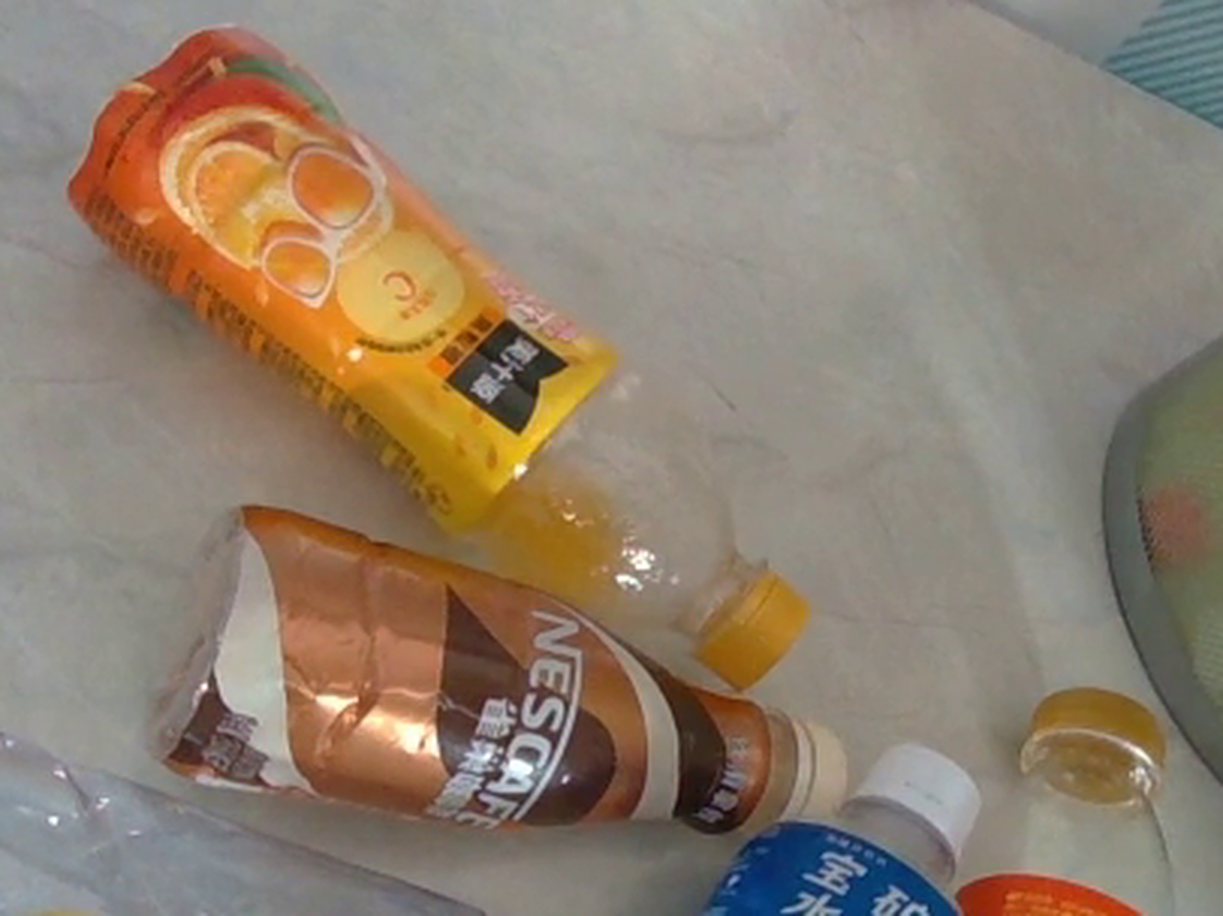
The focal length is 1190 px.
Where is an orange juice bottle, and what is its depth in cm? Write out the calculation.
Pixel: (227, 179)
Opposite edges: (125, 88), (778, 659)
Size in the image = √((778 − 125)² + (659 − 88)²) = 867 px
Actual size ≈ 20.2 cm
Distance = focal length × actual size / size in the image = 1190 × 20.2 / 867 = 27.7 cm
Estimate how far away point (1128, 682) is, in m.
0.412
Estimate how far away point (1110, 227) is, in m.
0.519
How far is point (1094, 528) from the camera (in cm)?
43.5
